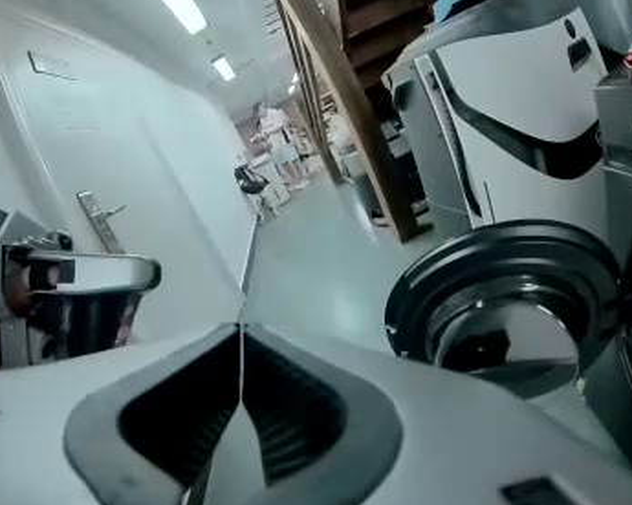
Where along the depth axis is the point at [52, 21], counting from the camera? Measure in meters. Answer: 0.657 m.
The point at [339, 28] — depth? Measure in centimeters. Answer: 121.1 cm.
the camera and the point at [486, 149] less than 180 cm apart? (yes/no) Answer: Yes.
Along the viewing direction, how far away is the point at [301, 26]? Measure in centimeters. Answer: 125.9 cm.
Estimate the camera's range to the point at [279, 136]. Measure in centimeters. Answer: 340.2 cm.
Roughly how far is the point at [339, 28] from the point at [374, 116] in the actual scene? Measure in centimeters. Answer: 54.0 cm.
